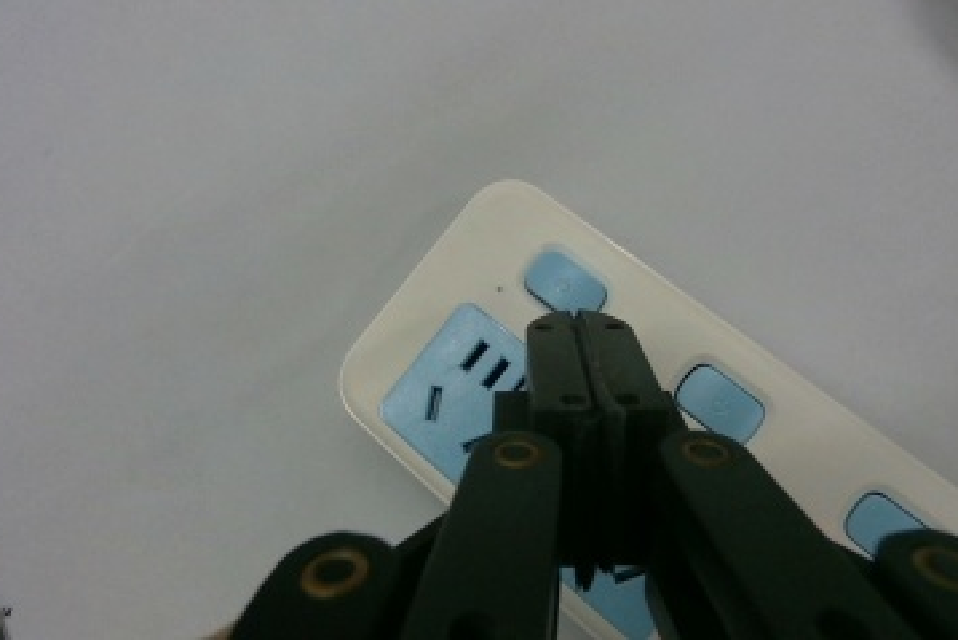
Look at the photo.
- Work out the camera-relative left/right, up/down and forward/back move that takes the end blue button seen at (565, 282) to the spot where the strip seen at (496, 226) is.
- 16 mm to the left, 14 mm up, 6 mm forward
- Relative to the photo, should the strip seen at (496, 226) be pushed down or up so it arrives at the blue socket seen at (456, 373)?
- Down
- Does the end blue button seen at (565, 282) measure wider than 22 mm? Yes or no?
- No
